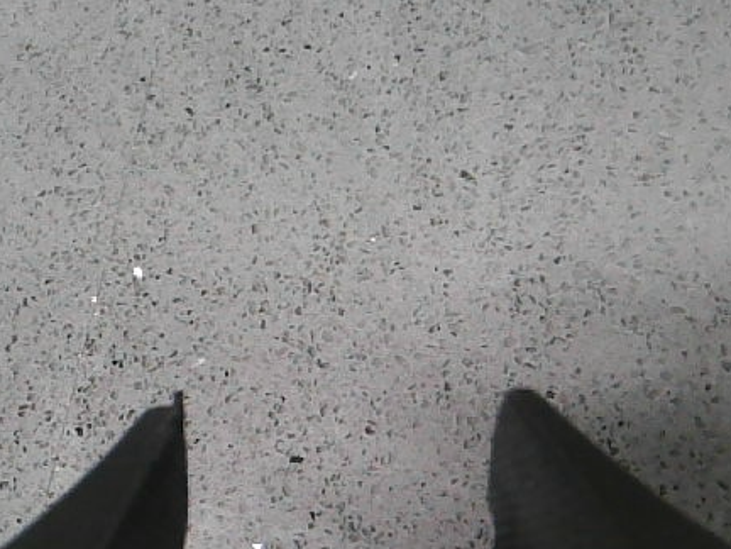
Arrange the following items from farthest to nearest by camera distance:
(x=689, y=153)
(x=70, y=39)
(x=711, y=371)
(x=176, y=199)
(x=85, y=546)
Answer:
(x=70, y=39) > (x=176, y=199) > (x=689, y=153) > (x=711, y=371) > (x=85, y=546)

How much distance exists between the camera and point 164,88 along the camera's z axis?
0.305 meters

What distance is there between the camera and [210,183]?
29.0cm

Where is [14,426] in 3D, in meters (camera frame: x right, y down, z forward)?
(-0.116, 0.050, 0.275)

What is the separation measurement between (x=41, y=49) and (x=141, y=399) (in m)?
0.148

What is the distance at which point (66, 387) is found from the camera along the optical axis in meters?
0.276

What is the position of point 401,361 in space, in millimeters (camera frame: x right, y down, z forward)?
(11, 27, 260)

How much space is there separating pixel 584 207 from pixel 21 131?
0.209m

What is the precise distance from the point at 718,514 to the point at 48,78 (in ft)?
0.894

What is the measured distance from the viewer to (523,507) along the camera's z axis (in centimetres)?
10.3

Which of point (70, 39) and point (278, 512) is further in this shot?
point (70, 39)

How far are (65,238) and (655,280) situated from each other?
0.653ft

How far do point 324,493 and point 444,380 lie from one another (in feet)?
0.163

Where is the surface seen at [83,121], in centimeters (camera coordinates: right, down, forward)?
(-10.6, -5.8, 30.7)

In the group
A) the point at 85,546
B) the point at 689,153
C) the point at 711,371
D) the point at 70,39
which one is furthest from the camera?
the point at 70,39

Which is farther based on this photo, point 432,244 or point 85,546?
point 432,244

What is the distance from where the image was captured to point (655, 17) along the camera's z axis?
27.9 cm

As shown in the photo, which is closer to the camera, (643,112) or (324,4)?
(643,112)

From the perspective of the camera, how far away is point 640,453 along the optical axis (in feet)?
0.789

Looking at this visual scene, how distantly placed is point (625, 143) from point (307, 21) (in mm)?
122

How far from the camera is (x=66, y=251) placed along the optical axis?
0.957ft

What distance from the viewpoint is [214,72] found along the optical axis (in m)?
0.304

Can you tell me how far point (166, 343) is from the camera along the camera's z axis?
275mm
